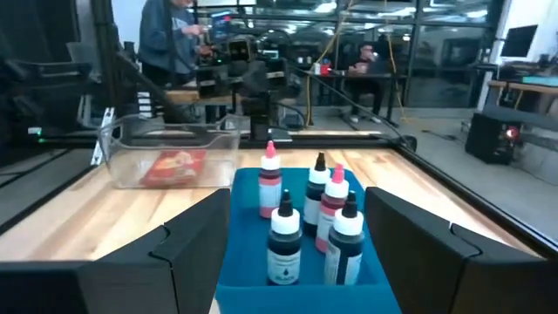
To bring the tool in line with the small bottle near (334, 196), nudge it right.
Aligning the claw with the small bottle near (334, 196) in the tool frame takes 5.5 cm right and 10.6 cm down.
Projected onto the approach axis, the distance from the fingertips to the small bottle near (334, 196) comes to 19.6 cm.
